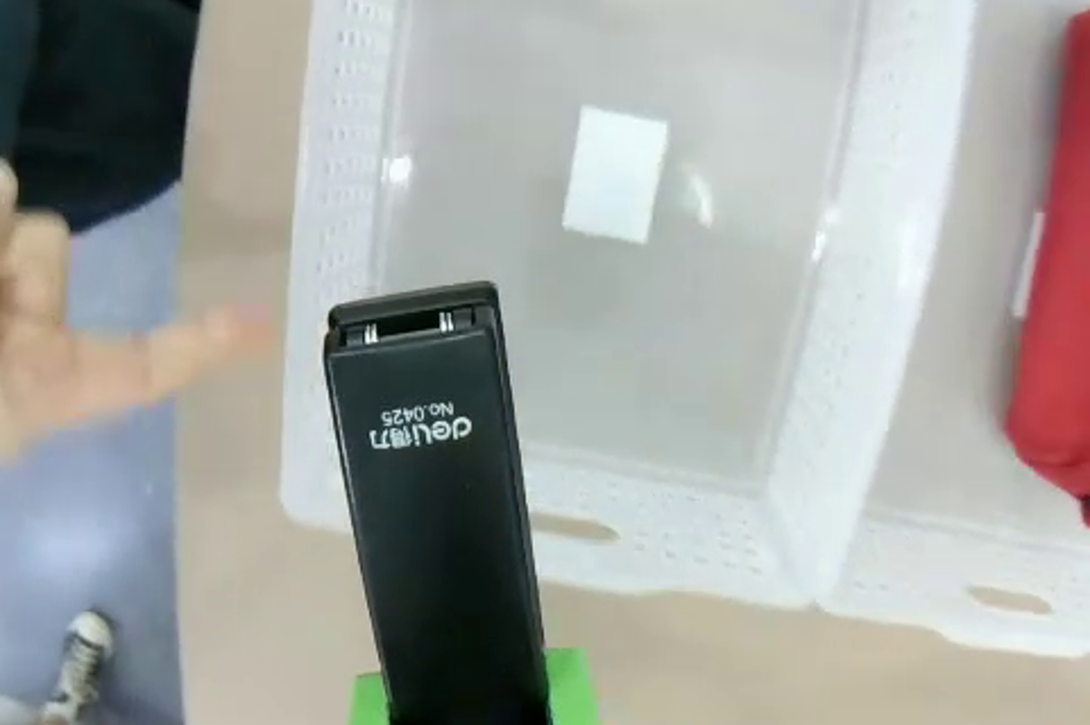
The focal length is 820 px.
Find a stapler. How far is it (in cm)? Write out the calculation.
Pixel: (456, 603)
Edges: (367, 609), (536, 585)
Size in the image = sqrt((536 - 367)**2 + (609 - 585)**2) = 171 px
Actual size ~ 2.7 cm
Depth = focal length * actual size / size in the image = 820 * 2.7 / 171 = 12.9 cm
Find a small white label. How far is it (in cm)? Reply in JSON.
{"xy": [615, 175], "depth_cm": 31.4}
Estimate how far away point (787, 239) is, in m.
0.313
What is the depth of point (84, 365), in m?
0.210
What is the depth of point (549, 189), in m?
0.321
